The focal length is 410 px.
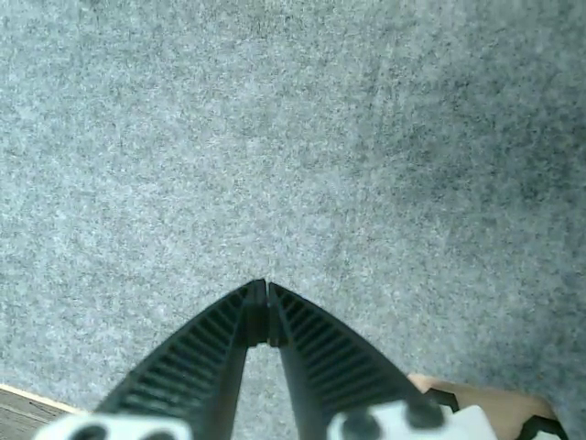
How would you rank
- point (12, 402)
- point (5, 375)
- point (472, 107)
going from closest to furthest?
point (472, 107)
point (5, 375)
point (12, 402)

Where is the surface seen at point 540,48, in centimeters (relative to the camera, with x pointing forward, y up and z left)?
(19.9, 8.3, -12.0)

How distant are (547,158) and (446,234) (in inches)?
2.37

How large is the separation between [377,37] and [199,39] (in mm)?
97

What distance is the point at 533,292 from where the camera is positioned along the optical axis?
0.702 feet

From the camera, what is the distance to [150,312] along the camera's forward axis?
25.9 centimetres

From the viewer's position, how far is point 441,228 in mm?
217

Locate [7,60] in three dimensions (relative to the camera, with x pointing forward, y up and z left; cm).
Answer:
(25.5, 10.0, 17.6)

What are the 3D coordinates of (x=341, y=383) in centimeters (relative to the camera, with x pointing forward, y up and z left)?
(8.7, -3.4, -1.0)

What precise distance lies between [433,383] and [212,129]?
0.188 meters

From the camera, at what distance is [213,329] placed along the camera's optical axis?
0.107 metres

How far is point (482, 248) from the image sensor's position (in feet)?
0.705

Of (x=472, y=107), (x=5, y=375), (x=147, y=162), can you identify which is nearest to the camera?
(x=472, y=107)

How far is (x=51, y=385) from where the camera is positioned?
27.9 centimetres

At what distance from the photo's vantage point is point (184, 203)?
24.5 centimetres

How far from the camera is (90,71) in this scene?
0.806 ft

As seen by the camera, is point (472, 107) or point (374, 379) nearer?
point (374, 379)

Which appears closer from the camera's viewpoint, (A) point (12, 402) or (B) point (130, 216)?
(B) point (130, 216)

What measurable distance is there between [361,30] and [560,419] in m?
0.229

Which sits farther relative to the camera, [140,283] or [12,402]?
[12,402]

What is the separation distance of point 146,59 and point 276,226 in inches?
4.78

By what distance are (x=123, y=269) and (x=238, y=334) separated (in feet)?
0.576

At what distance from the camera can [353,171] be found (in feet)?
0.732
